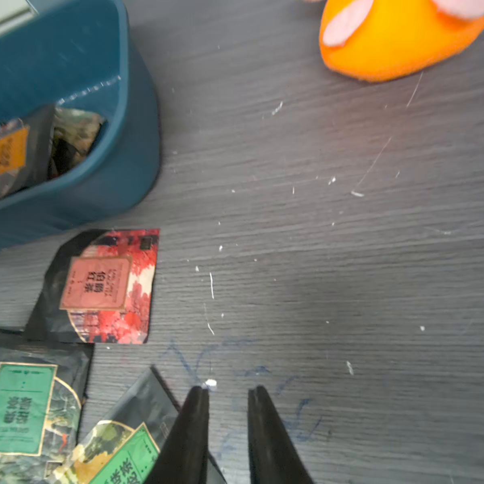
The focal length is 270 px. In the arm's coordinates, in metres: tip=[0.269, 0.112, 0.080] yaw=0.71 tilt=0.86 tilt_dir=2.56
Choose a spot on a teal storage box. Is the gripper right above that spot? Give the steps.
Teal storage box: at (67, 59)
Going straight down, the gripper lands at: (273, 379)
Offset right in the image ≈ -0.166 m
Offset up in the image ≈ 0.243 m
Image right, in the arm's axes = (cos(yaw), sin(yaw)) = (cos(0.71), sin(0.71)) = (0.758, 0.652)
Image up, in the arm's axes = (-sin(yaw), cos(yaw)) = (-0.652, 0.758)
Move = offset right * image right + offset up * image up = -0.166 * (0.758, 0.652) + 0.243 * (-0.652, 0.758) = (-0.284, 0.076) m
Goal = tip + move = (0.269, 0.112) + (-0.284, 0.076) = (-0.015, 0.188) m
Length of the move = sqrt((-0.284)^2 + 0.076^2) = 0.294 m
Lined up (within 0.02 m)? 0.294 >= 0.02, so no
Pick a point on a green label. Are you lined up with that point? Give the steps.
Green label: at (14, 426)
Going straight down, the gripper lands at: (273, 379)
Offset right in the image ≈ -0.161 m
Offset up in the image ≈ -0.028 m
Image right, in the arm's axes = (cos(yaw), sin(yaw)) = (cos(0.71), sin(0.71)) = (0.758, 0.652)
Image up, in the arm's axes = (-sin(yaw), cos(yaw)) = (-0.652, 0.758)
Move = offset right * image right + offset up * image up = -0.161 * (0.758, 0.652) + (-0.028) * (-0.652, 0.758) = (-0.104, -0.126) m
Goal = tip + move = (0.269, 0.112) + (-0.104, -0.126) = (0.165, -0.014) m
Length of the move = sqrt((-0.104)^2 + (-0.126)^2) = 0.163 m
Lined up (within 0.02 m)? 0.163 >= 0.02, so no
